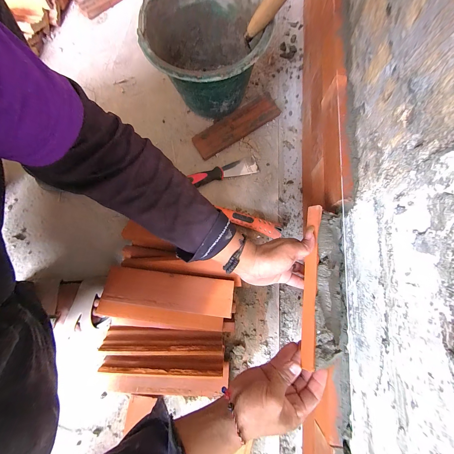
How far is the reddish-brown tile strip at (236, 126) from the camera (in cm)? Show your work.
Edge pixels: (196, 149), (274, 101)
Real size ≈ 23.9 cm
Size in the image = √((274 − 196)² + (149 − 101)²) = 92 px
Focal length ≈ 210 px
Depth = focal length × real size ÷ size in the image = 210 × 23.9 ÷ 92 = 54.6 cm
